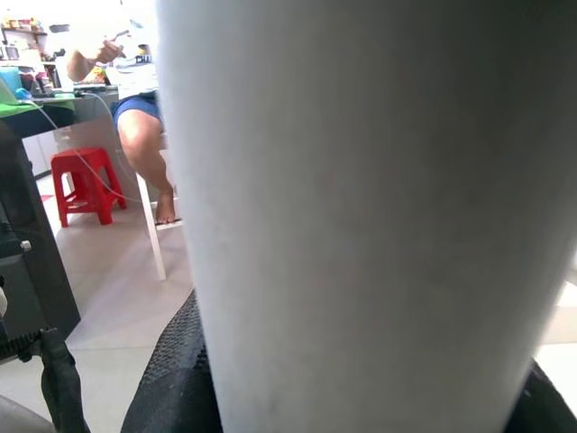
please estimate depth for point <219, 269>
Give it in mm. 61 mm.
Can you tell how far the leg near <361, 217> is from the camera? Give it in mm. 51 mm.
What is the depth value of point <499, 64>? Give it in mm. 47 mm.
